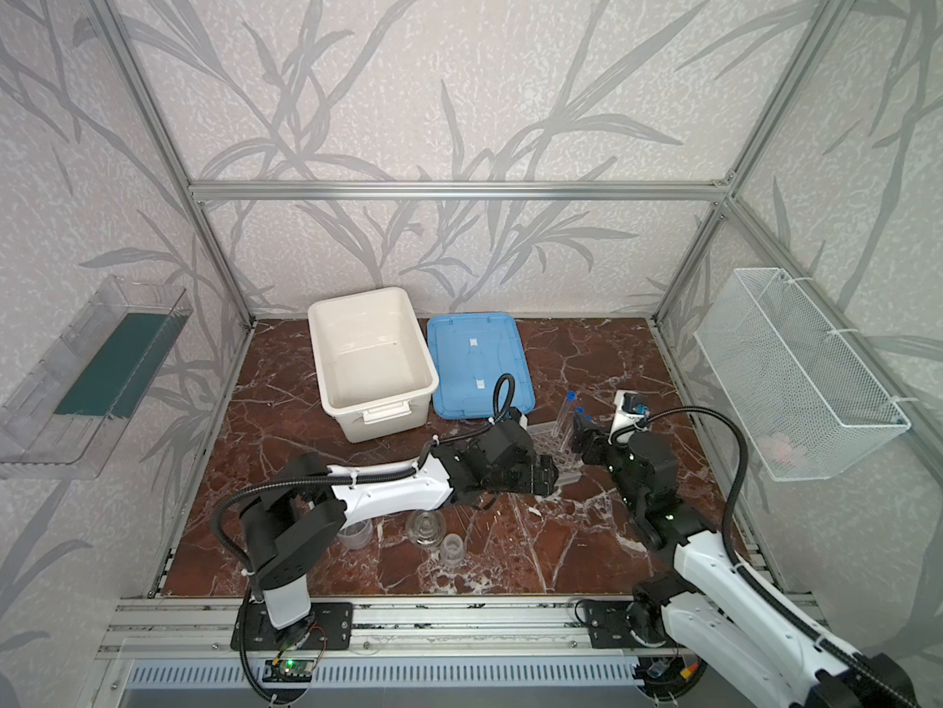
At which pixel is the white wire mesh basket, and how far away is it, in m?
(807, 399), 0.645 m
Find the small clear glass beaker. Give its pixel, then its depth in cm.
(453, 556), 82.2 cm
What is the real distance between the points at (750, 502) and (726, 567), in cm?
53.7
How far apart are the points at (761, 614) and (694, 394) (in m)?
0.75
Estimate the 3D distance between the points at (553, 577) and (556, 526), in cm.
9.6
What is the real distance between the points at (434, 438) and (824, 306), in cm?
70.2
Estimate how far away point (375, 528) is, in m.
0.86
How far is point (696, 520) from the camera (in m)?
0.59
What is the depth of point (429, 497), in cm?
57.3
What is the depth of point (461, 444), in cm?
68.0
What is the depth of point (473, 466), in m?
0.65
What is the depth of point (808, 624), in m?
0.46
